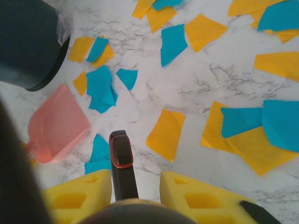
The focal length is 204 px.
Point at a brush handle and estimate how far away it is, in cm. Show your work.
Pixel: (120, 162)
Edge pixels: (111, 166), (132, 163)
Span in pixels = √((132 − 111)² + (166 − 163)²) = 21 px
Actual span ≈ 1.7 cm
Depth = focal length × actual span / span in pixels = 204 × 1.7 / 21 = 16.5 cm
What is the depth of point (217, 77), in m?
0.270
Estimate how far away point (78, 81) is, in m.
0.435
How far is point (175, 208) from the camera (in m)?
0.061
